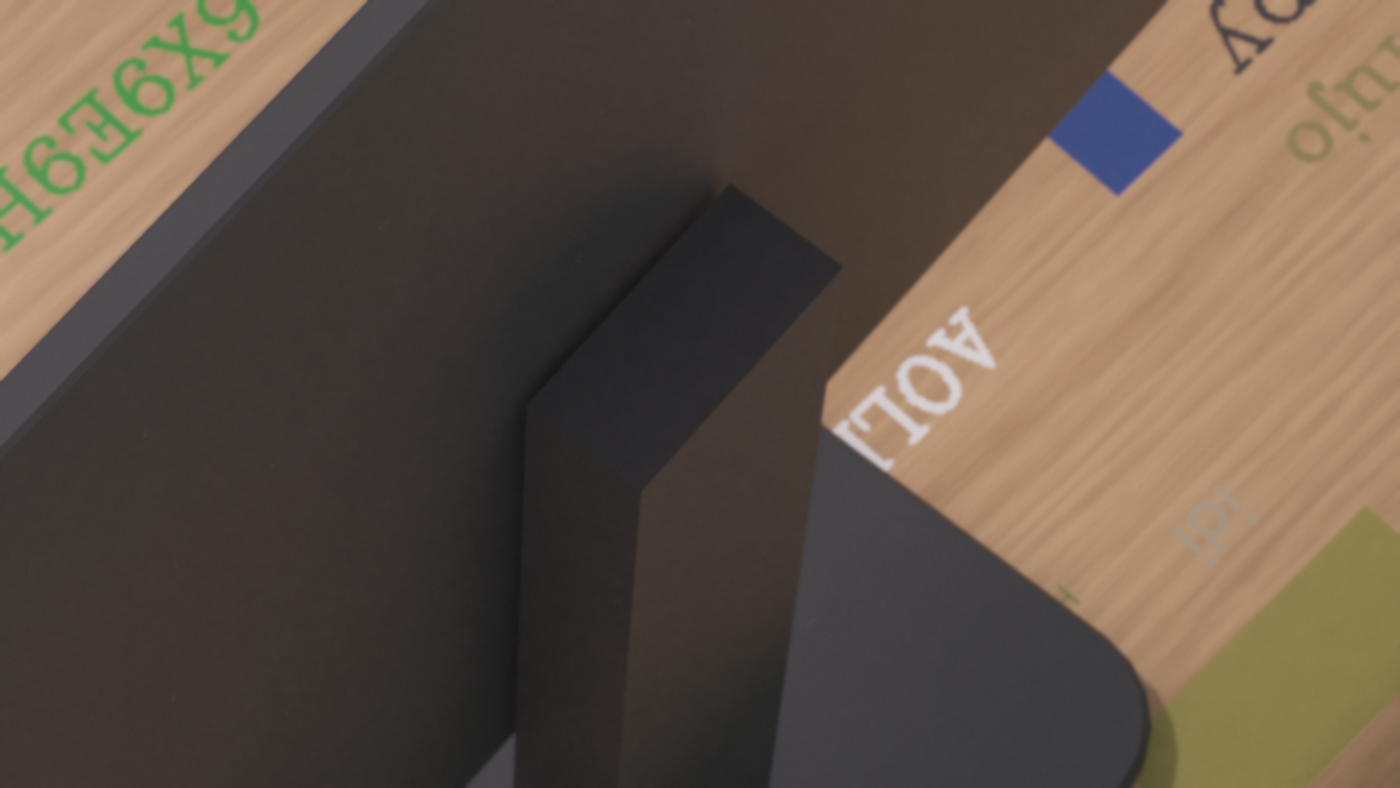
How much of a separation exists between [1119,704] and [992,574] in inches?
1.58

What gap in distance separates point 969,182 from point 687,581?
0.144m

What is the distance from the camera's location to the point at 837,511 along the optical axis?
129.7 cm

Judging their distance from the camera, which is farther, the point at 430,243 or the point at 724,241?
the point at 724,241

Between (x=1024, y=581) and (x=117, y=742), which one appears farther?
(x=1024, y=581)

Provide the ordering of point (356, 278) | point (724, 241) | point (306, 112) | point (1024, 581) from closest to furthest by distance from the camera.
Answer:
point (306, 112), point (356, 278), point (724, 241), point (1024, 581)

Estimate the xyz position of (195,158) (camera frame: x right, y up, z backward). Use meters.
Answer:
(-0.113, 0.053, -1.338)

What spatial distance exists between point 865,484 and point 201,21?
19.0cm

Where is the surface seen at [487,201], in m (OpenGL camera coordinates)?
(-0.033, 0.030, -0.923)

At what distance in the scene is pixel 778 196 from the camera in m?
1.065

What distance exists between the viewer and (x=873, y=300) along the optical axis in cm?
117.3

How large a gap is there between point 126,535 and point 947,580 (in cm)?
43.6

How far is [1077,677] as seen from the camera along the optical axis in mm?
1283

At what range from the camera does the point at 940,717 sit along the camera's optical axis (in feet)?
4.192

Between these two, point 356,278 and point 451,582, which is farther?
point 451,582

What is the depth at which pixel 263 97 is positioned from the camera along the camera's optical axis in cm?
134.5

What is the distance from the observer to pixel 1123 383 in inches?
52.13

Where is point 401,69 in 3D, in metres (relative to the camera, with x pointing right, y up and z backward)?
(-0.043, 0.046, -0.851)

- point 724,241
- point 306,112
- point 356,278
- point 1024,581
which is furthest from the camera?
point 1024,581

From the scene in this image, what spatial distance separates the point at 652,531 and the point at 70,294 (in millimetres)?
328

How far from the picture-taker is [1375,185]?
1347mm

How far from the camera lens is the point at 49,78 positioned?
1.345 metres

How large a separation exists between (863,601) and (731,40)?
0.327 metres
